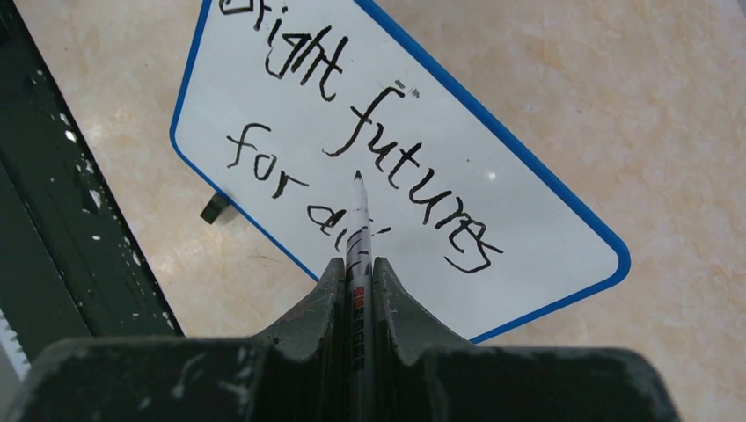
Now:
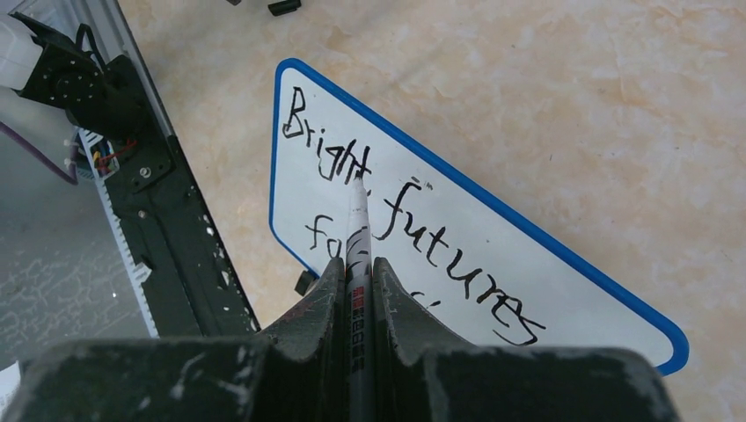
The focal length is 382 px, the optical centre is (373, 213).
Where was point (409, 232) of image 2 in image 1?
[374, 148]
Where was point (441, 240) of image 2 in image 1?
[412, 158]
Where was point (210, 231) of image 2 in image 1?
[71, 136]
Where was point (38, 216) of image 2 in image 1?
out of view
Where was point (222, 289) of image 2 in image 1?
[89, 213]
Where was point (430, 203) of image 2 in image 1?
[411, 114]
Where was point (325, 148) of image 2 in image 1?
[283, 34]
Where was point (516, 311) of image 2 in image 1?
[477, 236]
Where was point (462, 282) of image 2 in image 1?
[423, 206]
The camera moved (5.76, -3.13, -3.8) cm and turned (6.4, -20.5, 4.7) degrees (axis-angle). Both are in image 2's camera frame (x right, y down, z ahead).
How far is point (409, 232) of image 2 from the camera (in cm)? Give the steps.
In image 1: (374, 148)
Lens distortion: small
Without the rotation = (374, 148) rotated by (-6.4, 20.5, -4.7) degrees = (512, 183)
Shift in x = 512 - 409 = 103 px
Pixels from centre = 512 - 373 = 139 px
Depth = (focal length * move right - pixels from centre * move ahead) / shift = (382 * 5.76 - 139 * (-3.8)) / 103 = (2200.32 - (-528.2)) / 103 = 2728.52 / 103 = 26.5 cm
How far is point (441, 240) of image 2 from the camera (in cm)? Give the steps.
In image 1: (412, 158)
Lens distortion: small
Without the rotation = (412, 158) rotated by (-6.4, 20.5, -4.7) degrees = (557, 189)
Shift in x = 557 - 441 = 116 px
Pixels from centre = 557 - 373 = 184 px
Depth = (focal length * move right - pixels from centre * move ahead) / shift = (382 * 5.76 - 184 * (-3.8)) / 116 = (2200.32 - (-699.2)) / 116 = 2899.52 / 116 = 25.0 cm
